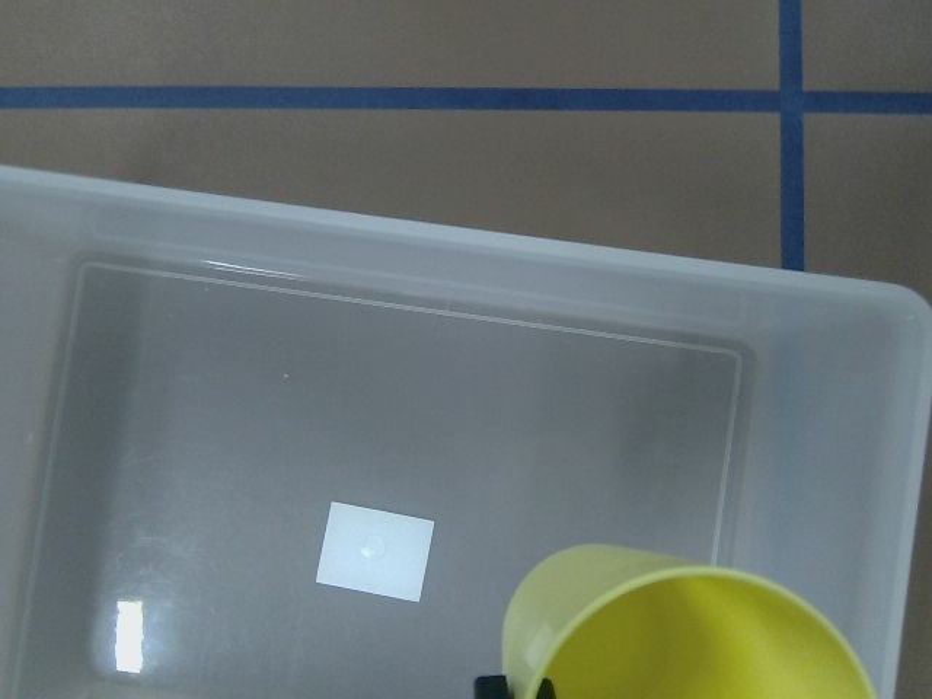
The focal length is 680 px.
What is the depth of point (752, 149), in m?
0.293
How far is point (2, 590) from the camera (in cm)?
28.8
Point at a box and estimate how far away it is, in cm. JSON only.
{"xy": [439, 242], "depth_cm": 19.6}
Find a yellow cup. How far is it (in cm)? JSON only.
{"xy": [685, 634], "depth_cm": 21.4}
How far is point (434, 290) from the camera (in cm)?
29.1
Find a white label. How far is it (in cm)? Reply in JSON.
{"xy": [376, 551], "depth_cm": 28.7}
